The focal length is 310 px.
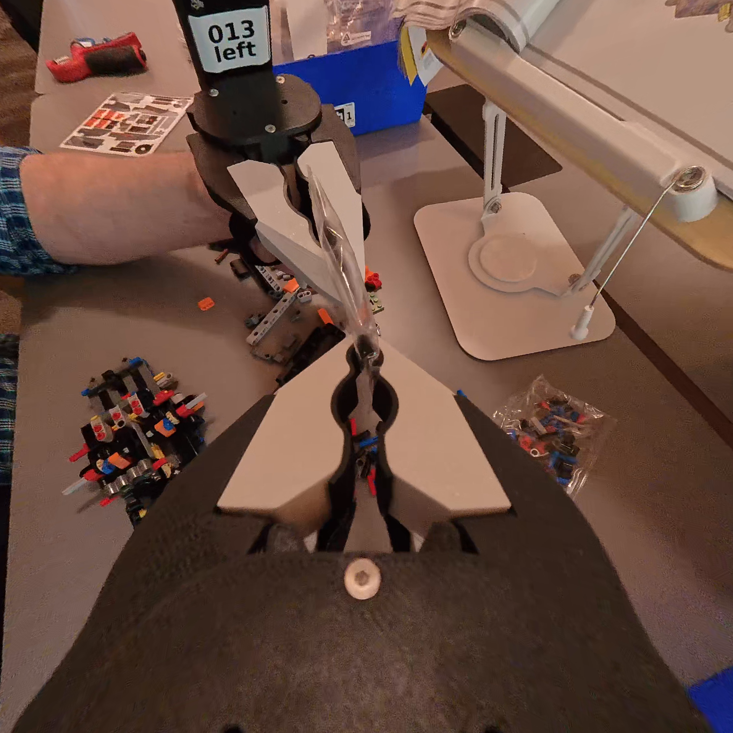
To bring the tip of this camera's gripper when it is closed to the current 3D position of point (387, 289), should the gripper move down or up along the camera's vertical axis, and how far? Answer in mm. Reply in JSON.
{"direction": "up", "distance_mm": 72}

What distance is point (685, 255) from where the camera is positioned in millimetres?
359

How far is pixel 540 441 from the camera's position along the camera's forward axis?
0.885 feet

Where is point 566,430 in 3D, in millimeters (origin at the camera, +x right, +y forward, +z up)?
(178, 275, -57)

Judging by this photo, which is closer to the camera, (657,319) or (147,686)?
(147,686)

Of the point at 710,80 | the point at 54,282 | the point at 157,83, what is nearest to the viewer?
the point at 710,80

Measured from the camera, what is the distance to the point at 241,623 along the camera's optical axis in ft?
0.146

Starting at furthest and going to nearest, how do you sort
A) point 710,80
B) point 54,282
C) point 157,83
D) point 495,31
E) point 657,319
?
point 157,83 > point 54,282 > point 657,319 > point 495,31 > point 710,80

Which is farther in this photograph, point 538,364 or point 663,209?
point 538,364

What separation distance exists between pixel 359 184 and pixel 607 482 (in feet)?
0.976

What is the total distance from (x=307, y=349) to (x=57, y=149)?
1.751 feet

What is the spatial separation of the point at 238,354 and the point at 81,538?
19.0cm

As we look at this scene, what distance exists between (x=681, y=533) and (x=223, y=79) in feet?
1.473

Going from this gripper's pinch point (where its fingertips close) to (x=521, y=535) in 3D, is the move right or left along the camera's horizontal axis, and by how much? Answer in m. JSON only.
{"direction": "right", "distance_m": 0.029}

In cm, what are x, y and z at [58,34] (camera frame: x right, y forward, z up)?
(-63.4, 63.4, 68.5)

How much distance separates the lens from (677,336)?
0.314 metres

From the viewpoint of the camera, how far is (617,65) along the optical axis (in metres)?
0.171

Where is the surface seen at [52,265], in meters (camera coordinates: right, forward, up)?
(-0.345, 0.338, 0.111)

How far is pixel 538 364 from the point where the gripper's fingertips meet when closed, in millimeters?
227

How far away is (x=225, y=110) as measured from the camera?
174 mm

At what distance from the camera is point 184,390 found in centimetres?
29.7

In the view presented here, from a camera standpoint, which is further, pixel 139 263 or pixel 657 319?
pixel 139 263

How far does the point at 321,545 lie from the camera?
24.0 cm

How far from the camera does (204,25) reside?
15.2 cm

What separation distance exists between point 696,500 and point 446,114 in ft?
1.898

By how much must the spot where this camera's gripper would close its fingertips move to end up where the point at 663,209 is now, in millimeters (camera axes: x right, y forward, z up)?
(159, 13, 70)

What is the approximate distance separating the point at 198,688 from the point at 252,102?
0.794 ft
